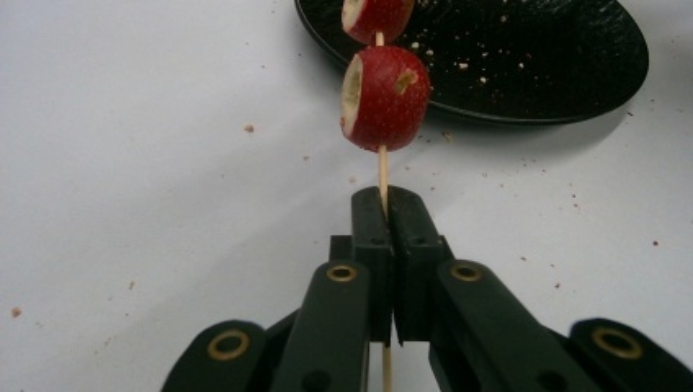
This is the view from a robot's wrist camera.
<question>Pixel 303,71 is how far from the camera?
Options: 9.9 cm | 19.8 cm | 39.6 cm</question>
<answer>19.8 cm</answer>
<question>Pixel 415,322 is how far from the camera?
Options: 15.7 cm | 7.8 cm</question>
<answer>7.8 cm</answer>
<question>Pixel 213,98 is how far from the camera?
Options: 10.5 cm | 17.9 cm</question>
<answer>17.9 cm</answer>
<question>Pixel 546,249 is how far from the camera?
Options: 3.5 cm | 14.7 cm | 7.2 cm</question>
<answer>14.7 cm</answer>
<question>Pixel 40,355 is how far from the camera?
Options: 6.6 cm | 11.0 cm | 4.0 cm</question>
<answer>11.0 cm</answer>
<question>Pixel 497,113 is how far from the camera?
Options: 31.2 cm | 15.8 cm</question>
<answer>15.8 cm</answer>
